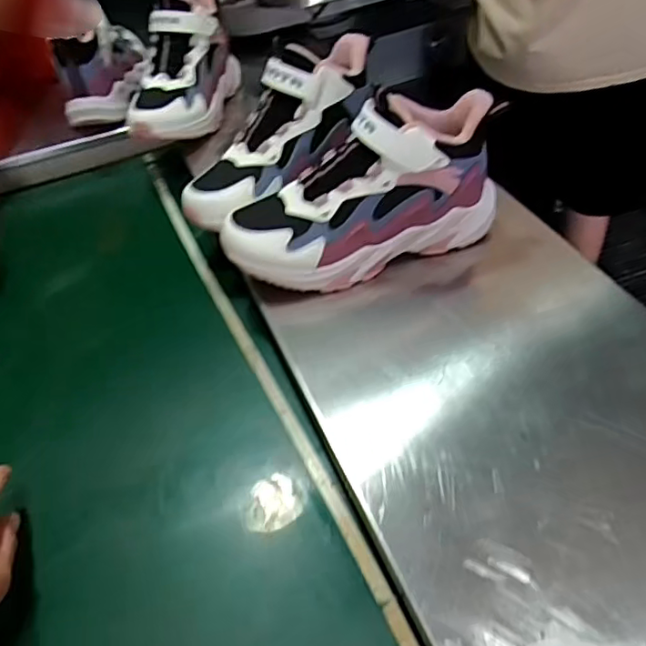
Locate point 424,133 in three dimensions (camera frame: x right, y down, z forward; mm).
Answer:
(84, -158, 479)

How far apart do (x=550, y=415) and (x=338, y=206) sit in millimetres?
241

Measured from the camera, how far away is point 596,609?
0.34m

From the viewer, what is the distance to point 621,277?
1.57 meters

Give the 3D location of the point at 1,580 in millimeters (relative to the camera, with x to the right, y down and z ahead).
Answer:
(-191, 153, 343)

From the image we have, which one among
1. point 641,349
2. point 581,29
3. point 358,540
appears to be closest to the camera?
point 358,540

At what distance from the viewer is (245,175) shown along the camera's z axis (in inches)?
22.50

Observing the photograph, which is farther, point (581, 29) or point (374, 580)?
point (581, 29)

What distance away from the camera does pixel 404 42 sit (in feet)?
3.70

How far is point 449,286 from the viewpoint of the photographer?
569mm

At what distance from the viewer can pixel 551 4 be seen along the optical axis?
0.77m

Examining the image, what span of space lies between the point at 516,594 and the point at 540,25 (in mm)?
757

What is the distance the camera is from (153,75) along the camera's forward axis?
721mm

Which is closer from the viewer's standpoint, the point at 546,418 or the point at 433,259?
the point at 546,418

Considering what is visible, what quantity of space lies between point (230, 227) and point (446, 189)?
0.20 metres

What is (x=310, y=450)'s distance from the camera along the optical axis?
46.2cm

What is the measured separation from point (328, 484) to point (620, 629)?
0.20 meters

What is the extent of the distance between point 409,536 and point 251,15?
874 millimetres

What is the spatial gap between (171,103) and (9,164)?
23.0 centimetres

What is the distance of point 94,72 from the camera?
76.3cm

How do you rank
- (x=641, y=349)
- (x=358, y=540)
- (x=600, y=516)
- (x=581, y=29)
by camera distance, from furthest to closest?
(x=581, y=29) → (x=641, y=349) → (x=358, y=540) → (x=600, y=516)

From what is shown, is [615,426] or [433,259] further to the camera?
[433,259]

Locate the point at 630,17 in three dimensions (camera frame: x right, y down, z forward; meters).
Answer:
(0.398, -0.396, 0.747)
